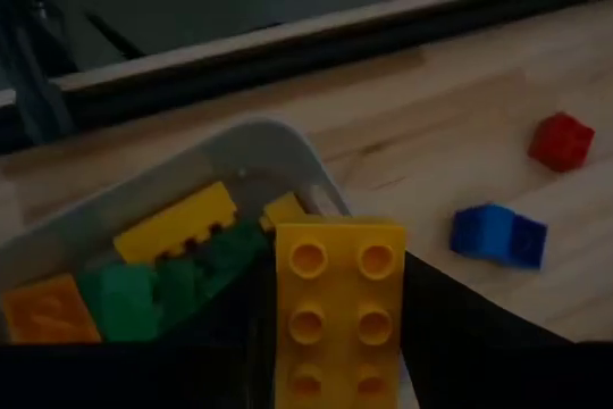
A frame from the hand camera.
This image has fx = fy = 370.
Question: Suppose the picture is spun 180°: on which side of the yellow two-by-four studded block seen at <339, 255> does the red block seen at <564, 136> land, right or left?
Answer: Left

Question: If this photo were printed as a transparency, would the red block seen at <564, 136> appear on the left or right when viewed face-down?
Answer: Left

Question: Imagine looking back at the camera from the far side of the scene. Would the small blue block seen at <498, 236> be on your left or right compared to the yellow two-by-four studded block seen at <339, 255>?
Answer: Left

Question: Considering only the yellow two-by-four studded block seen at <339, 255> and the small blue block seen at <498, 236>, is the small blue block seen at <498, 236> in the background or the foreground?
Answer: The background

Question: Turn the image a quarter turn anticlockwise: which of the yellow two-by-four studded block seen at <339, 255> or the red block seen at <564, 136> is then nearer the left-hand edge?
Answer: The red block

